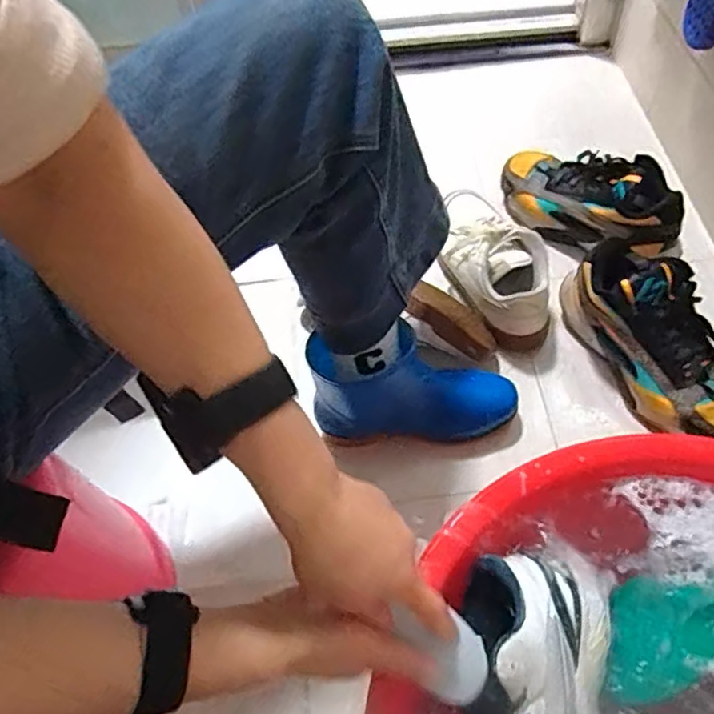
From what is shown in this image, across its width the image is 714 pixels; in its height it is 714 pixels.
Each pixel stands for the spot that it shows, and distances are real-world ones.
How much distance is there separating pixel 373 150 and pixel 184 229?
0.693ft

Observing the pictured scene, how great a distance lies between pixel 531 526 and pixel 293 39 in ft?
1.411

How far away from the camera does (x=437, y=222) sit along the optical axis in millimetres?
655

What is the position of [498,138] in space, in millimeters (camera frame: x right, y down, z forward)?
(277, -425, 1212)

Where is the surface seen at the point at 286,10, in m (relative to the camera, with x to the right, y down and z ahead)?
(-0.047, -0.239, 0.444)

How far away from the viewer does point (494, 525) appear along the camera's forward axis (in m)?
0.524

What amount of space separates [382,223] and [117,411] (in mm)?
419

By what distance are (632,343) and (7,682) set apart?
2.208 ft

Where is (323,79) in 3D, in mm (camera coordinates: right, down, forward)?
(-22, -195, 449)

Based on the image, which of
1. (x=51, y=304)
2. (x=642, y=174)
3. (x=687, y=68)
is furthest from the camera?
(x=687, y=68)

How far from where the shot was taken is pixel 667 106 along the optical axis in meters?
1.093

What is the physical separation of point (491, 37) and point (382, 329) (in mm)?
958

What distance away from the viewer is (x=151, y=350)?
0.316 m

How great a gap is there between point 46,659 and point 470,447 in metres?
0.531

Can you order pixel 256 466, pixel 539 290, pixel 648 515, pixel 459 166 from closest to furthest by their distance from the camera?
pixel 256 466 → pixel 648 515 → pixel 539 290 → pixel 459 166

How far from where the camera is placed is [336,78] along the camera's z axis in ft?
1.478

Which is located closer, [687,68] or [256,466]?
[256,466]

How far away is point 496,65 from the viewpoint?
4.194ft

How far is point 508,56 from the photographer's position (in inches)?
50.40

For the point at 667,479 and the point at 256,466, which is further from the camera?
the point at 667,479

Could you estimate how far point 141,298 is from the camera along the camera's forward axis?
30.3 centimetres

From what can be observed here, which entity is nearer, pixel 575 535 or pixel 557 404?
pixel 575 535

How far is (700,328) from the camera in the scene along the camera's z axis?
0.706 meters
